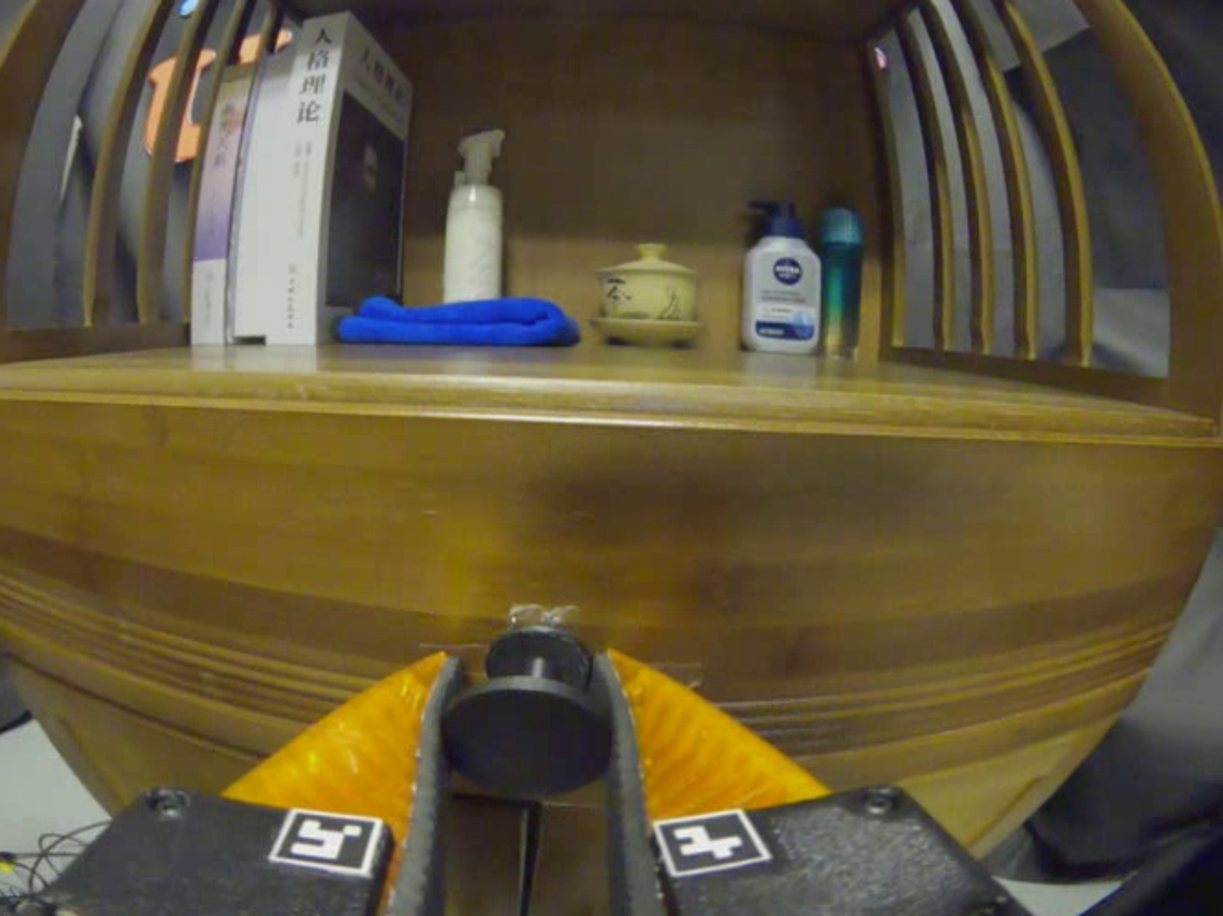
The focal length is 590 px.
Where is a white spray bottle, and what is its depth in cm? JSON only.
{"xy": [471, 219], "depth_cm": 42.3}
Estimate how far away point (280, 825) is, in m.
0.060
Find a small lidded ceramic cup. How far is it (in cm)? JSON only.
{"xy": [647, 292], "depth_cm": 39.0}
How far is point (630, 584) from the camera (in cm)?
14.0
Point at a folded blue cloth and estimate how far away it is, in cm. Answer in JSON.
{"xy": [456, 322], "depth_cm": 34.1}
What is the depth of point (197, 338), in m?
0.349
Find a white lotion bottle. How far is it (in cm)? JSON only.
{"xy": [781, 278], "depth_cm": 41.4}
